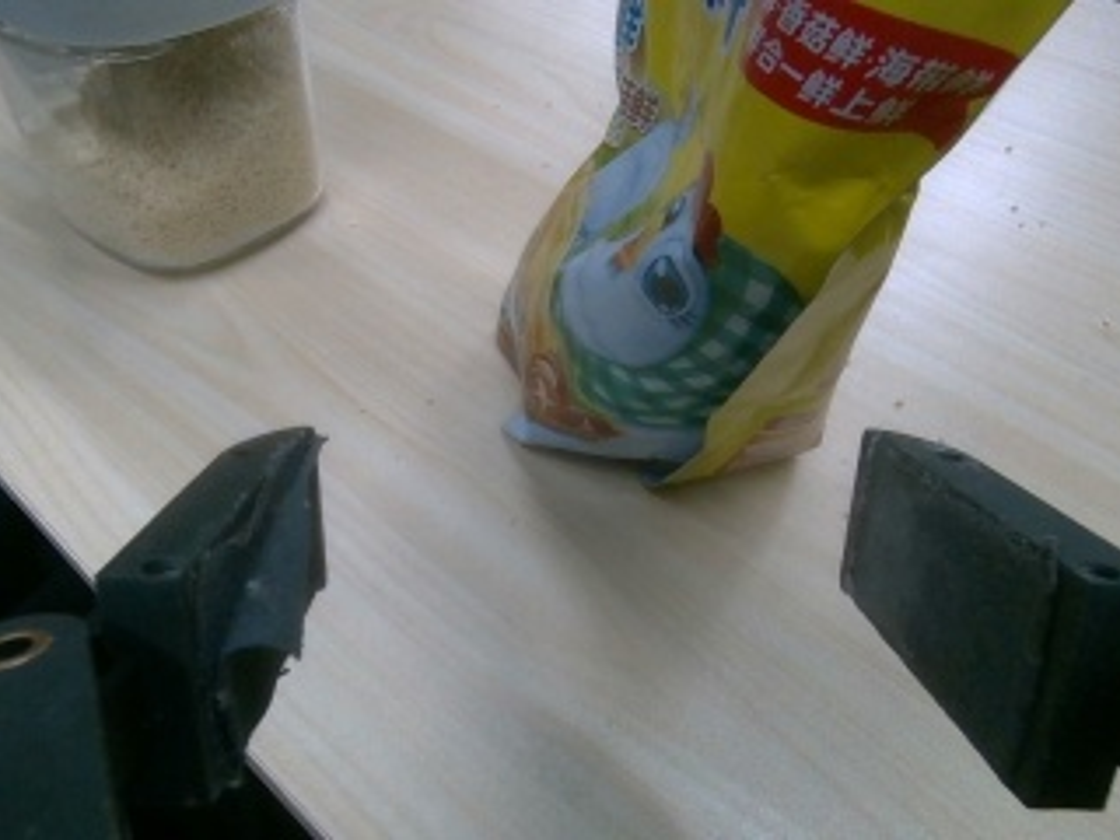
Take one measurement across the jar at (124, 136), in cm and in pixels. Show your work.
Physical span ≈ 8.0 cm
Endpoints: (22, 136), (313, 136)
Span in pixels = 313 - 22 = 291 px
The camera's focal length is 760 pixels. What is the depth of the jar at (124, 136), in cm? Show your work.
Depth = focal length · physical span / span in pixels = 760 · 8.0 / 291 = 20.9 cm
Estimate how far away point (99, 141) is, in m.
0.200
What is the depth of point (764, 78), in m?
0.086
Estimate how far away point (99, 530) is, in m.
0.175
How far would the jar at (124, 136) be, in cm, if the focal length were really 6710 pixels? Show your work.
Depth = focal length · physical span / span in pixels = 6710 · 8.0 / 291 = 184.5 cm
